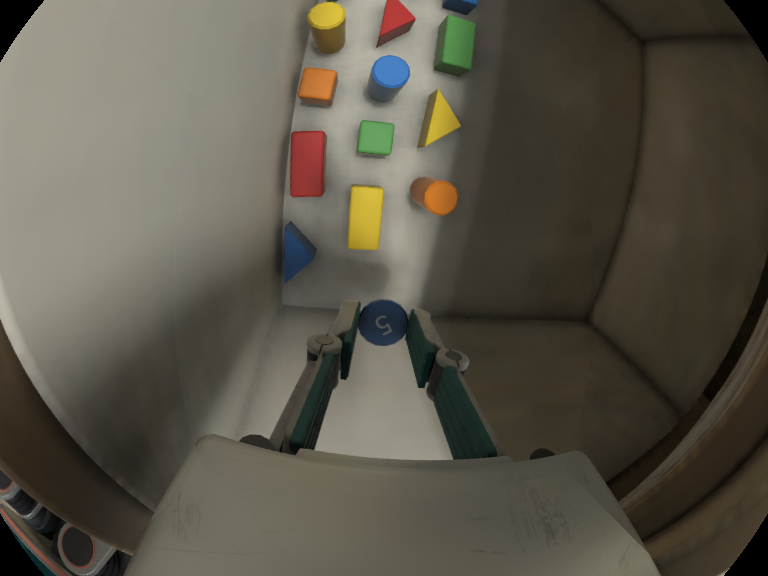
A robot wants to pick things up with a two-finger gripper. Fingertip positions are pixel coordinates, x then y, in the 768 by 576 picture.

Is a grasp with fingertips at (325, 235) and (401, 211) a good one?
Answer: Yes

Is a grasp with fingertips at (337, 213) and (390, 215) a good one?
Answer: Yes

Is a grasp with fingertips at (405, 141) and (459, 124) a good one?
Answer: Yes

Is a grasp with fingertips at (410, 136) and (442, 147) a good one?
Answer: Yes

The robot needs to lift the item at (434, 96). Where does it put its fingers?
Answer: [[412, 117], [461, 131]]

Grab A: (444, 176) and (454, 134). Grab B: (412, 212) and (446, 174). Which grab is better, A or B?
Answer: B

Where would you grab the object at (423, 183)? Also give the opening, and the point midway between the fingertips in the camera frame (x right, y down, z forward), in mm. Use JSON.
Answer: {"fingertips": [[420, 218], [440, 169]], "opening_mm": 50, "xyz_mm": [43, -86, 234]}

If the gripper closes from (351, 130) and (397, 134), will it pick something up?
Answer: Yes

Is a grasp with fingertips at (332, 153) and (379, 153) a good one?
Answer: No

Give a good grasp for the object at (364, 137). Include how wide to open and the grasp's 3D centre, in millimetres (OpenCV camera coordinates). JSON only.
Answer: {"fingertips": [[346, 137], [400, 143]], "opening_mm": 52, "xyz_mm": [-10, -139, 225]}

